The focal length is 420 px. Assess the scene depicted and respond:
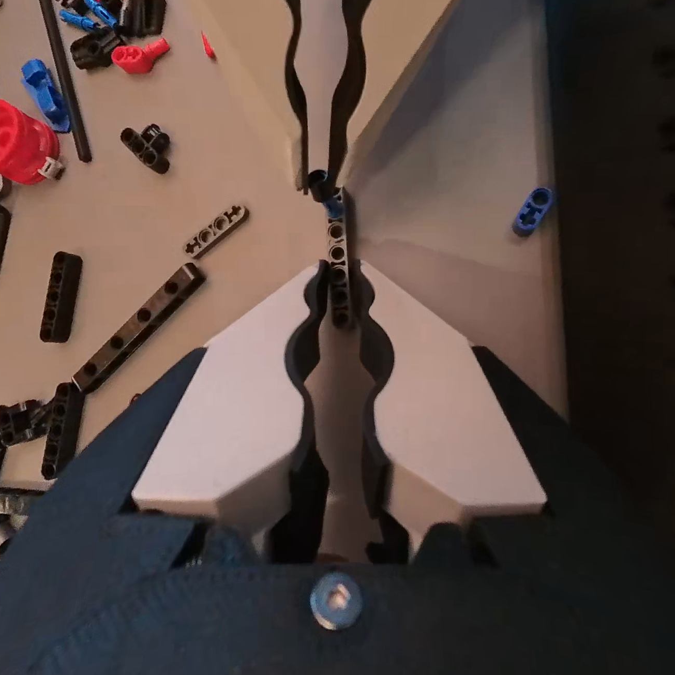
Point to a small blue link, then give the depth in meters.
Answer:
(531, 211), 0.135 meters

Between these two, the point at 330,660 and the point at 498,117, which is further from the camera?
the point at 498,117

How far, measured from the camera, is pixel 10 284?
0.633 feet

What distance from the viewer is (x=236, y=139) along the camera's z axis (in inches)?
6.61

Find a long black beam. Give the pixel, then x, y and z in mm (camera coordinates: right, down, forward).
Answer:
(139, 329), at (-78, -4, 166)

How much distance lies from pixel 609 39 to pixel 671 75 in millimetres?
21

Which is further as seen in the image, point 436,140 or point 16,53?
point 16,53

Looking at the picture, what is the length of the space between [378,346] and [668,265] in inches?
3.33

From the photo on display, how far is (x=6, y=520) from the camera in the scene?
184mm

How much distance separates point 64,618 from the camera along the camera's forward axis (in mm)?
54

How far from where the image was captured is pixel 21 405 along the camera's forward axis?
0.586 ft

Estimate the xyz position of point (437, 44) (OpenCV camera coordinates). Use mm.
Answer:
(38, -111, 149)

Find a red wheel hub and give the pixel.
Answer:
(4, 141)

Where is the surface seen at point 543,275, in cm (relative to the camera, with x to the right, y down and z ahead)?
(6.9, -2.1, 13.8)

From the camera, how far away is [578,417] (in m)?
0.126

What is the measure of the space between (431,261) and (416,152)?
0.137 feet

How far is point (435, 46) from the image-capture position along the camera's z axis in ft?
0.489

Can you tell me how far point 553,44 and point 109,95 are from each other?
18.4 cm

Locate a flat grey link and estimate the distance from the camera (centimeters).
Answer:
(218,225), 16.6 centimeters

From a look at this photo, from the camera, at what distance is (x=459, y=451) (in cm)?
7.3
